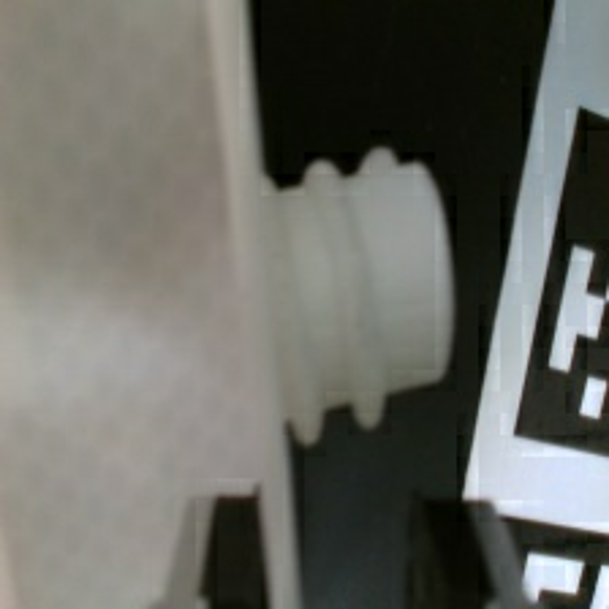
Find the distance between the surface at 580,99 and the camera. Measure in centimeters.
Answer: It's 10.2 cm away.
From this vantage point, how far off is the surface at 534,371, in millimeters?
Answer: Roughly 112 mm.
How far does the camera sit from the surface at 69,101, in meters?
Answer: 0.085 m.
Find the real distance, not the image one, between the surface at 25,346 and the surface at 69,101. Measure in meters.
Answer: Close to 0.028 m.
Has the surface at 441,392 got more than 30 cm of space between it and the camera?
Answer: no
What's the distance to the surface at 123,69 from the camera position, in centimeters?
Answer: Its depth is about 8.6 cm.
